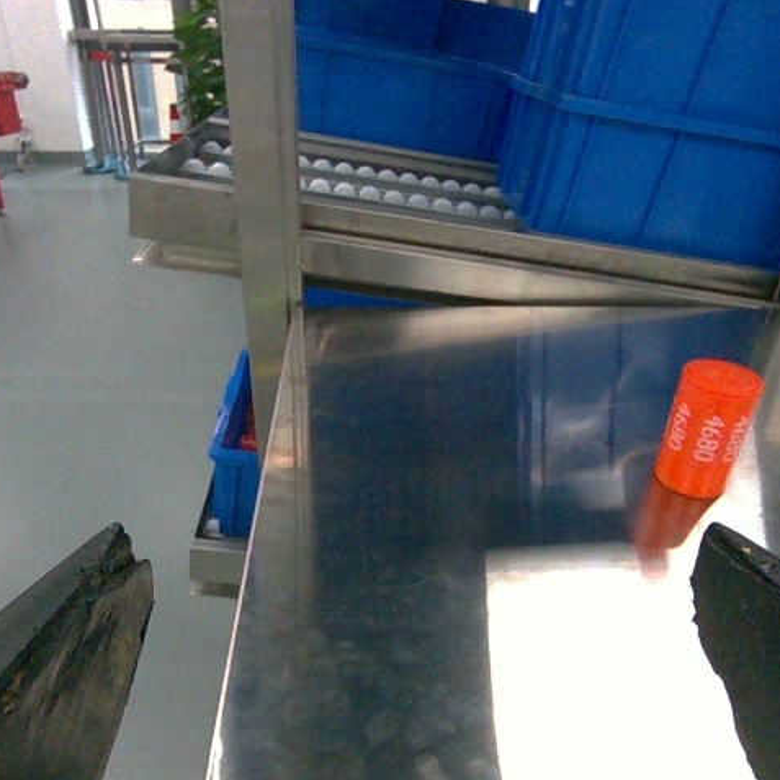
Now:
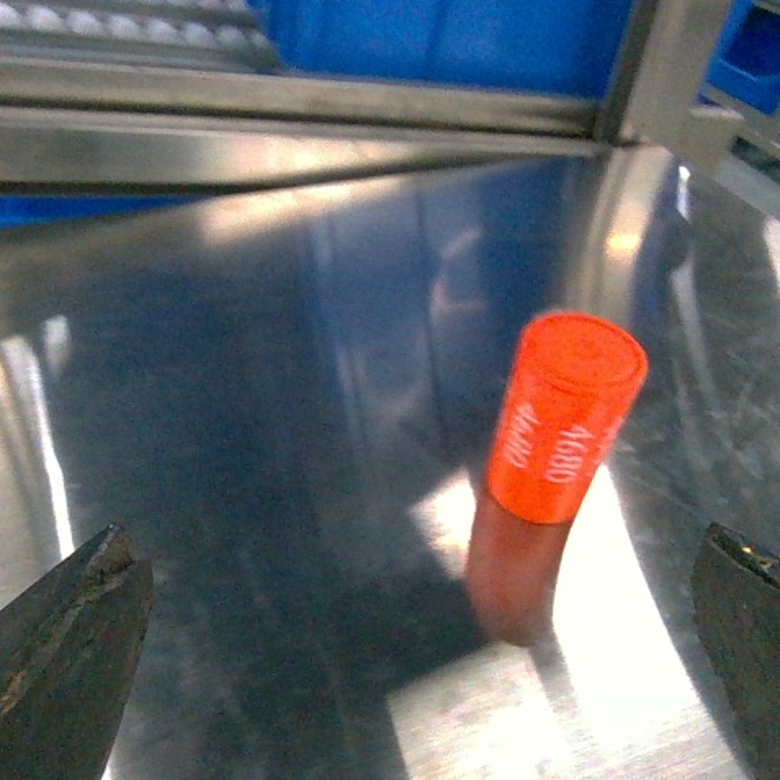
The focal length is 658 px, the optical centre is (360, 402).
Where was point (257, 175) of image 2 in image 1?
[505, 295]
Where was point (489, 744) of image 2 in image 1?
[639, 582]
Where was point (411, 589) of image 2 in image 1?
[596, 511]
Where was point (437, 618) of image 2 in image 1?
[611, 527]
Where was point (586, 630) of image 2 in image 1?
hidden
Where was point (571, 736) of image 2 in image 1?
hidden
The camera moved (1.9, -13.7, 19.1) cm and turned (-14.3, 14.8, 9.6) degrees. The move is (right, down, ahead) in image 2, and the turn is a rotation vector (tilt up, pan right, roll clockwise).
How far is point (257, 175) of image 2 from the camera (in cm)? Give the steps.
Match in image 1: (505, 295)
Lens distortion: small
With the camera's turn undone = (505, 295) rotated by (14.3, -14.8, -9.6) degrees = (302, 109)
Shift in y = 109 − 175 = -66 px
Pixels from centre = 109 − 402 = -293 px
Depth = (focal length × move down − pixels from centre × move ahead) / shift = (658 × (-13.7) − (-293) × 19.1) / (-66) = (-9014.6 − (-5596.3)) / (-66) = -3418.3 / (-66) = 51.8 cm
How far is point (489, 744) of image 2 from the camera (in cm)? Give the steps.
Match in image 1: (639, 582)
Lens distortion: small
With the camera's turn undone = (639, 582) rotated by (14.3, -14.8, -9.6) degrees = (460, 376)
Shift in y = 376 − 744 = -368 px
Pixels from centre = 376 − 402 = -26 px
Depth = (focal length × move down − pixels from centre × move ahead) / shift = (658 × (-13.7) − (-26) × 19.1) / (-368) = (-9014.6 − (-496.6)) / (-368) = -8518 / (-368) = 23.1 cm
